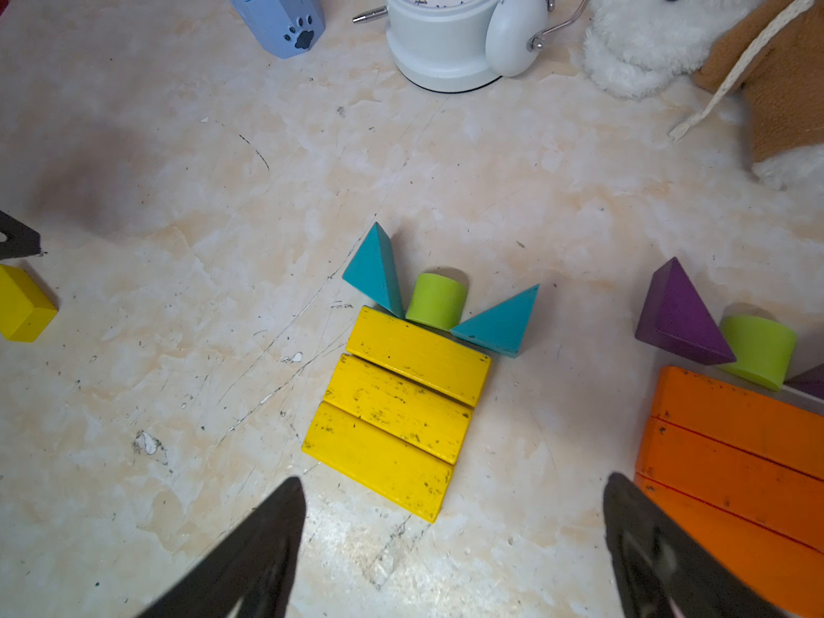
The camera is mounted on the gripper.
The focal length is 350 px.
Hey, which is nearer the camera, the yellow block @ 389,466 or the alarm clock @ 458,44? The yellow block.
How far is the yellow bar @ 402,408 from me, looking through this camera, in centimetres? 20.8 centimetres.
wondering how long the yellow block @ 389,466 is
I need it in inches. 3.5 inches.
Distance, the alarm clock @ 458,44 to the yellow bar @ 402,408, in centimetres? 22.8 centimetres.
